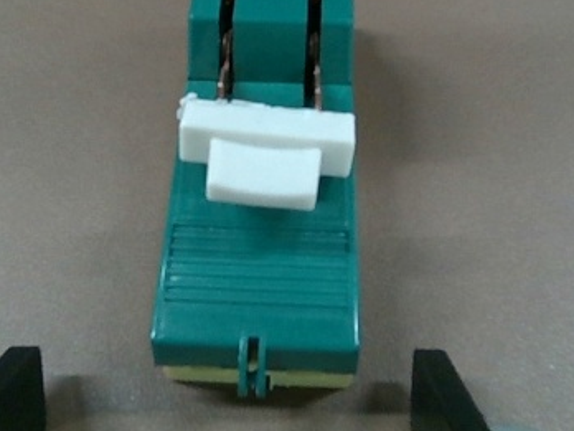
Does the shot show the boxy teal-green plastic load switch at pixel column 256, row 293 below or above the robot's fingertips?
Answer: above
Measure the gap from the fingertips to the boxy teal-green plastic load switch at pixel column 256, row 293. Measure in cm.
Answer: 4.3 centimetres
